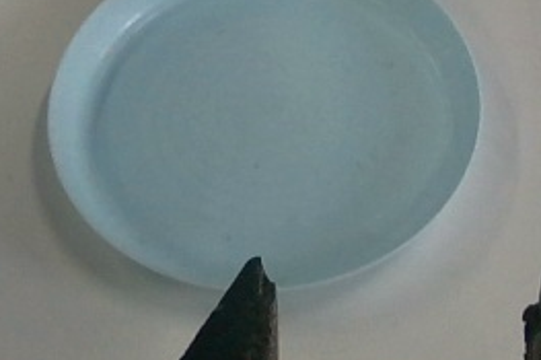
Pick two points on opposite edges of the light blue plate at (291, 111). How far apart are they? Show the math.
Physical size ≈ 18.1 cm
Edges: (49, 118), (477, 107)
Size in the image = √((477 − 49)² + (118 − 107)²) = 428 px
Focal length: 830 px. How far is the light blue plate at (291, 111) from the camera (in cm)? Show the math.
Distance = focal length × physical size ÷ size in the image = 830 × 18.1 ÷ 428 = 35.1 cm
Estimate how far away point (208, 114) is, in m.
0.365
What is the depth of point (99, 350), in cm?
30.5
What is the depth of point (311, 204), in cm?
34.0
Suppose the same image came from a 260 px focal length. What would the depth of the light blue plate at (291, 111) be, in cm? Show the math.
Distance = focal length × physical size ÷ size in the image = 260 × 18.1 ÷ 428 = 11.0 cm
